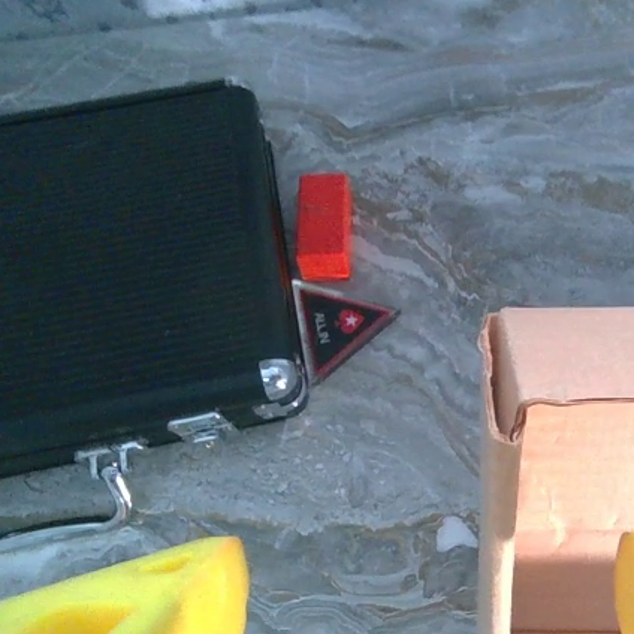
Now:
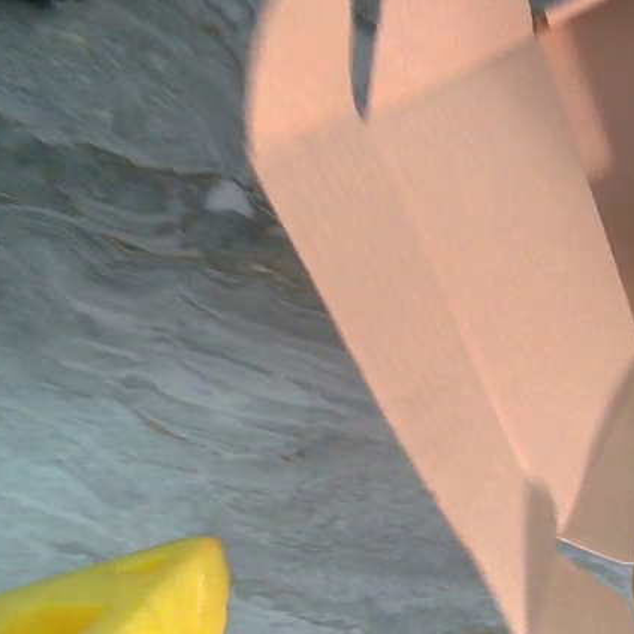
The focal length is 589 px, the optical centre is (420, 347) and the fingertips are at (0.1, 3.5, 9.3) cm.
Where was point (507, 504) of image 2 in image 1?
out of view
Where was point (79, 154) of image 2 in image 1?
[331, 535]
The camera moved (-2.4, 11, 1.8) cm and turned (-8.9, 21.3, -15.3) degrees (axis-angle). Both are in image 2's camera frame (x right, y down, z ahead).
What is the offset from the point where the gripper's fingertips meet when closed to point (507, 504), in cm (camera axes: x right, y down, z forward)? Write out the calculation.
Match in image 1: out of view, so can't triangulate
Estimated depth: about 16.6 cm
Right of the camera = (x - centre x) * depth / focal length = (507 - 420) * 16.6 / 589 = 2.5 cm
Down from the camera = (y - centre y) * depth / focal length = (504 - 347) * 16.6 / 589 = 4.4 cm
Offset = (right, down, depth) - fingertips = (2.5, 4.4, 16.6) - (0.1, 3.5, 9.3) = (2.4, 0.9, 7.3) cm
If I closed now, would that point be between the fingertips? no
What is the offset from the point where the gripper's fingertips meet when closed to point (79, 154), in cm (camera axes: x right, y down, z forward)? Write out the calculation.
Match in image 1: (331, 535)
Lens distortion: small
Corrected for the turn = (331, 535) rotated by (8.9, -21.3, 15.3) degrees = (49, 394)
Disparity in y = 394 - 154 = 240 px
Pixels from centre = 394 - 347 = 47 px
Depth = (focal length * move down - pixels from centre * move ahead) / disparity = (589 * 11 - 47 * 1.8) / 240 = (6479 - 84.6) / 240 = 6394.4 / 240 = 26.6 cm
Right of the camera: about -15.5 cm
Down from the camera: about -8.9 cm
Offset = (right, down, depth) - fingertips = (-15.5, -8.9, 26.6) - (0.1, 3.5, 9.3) = (-15.6, -12.4, 17.3) cm
If I closed now, would that point be between the fingertips? no
